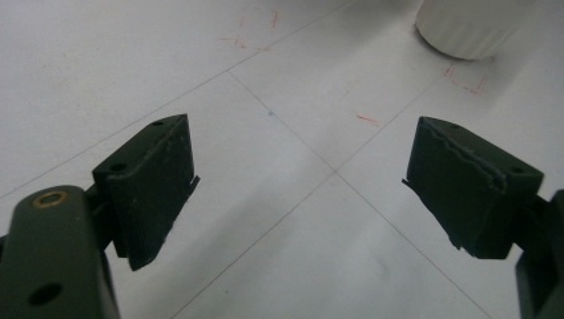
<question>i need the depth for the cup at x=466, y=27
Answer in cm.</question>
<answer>The cup at x=466, y=27 sits 17.8 centimetres from the camera.</answer>
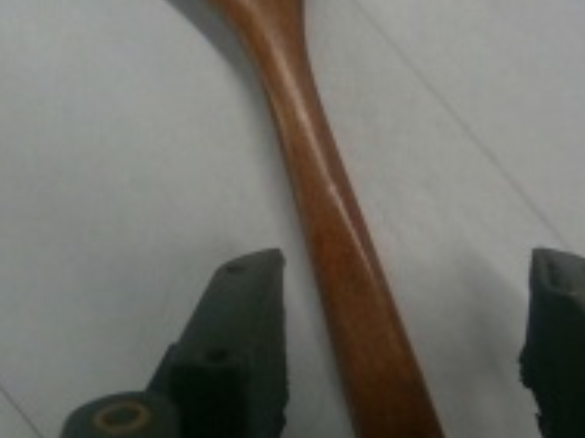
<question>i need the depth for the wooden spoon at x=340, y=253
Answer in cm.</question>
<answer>The wooden spoon at x=340, y=253 sits 11.6 centimetres from the camera.</answer>
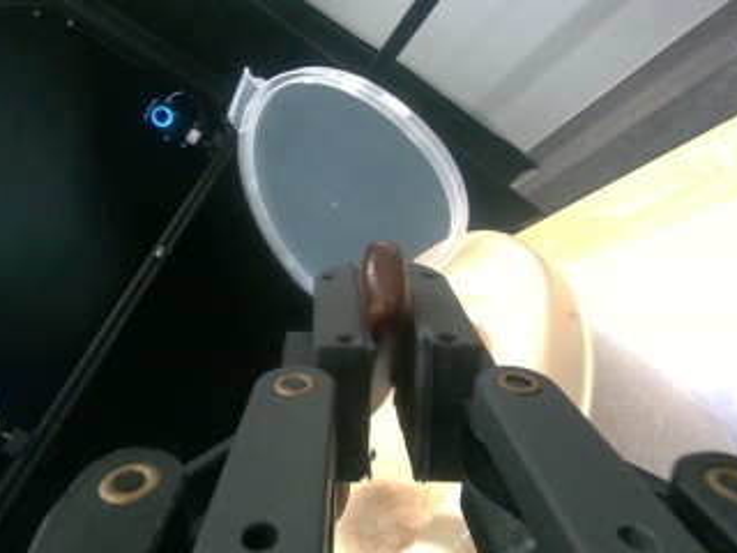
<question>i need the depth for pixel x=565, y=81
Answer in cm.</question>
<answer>Pixel x=565, y=81 sits 178.5 centimetres from the camera.</answer>
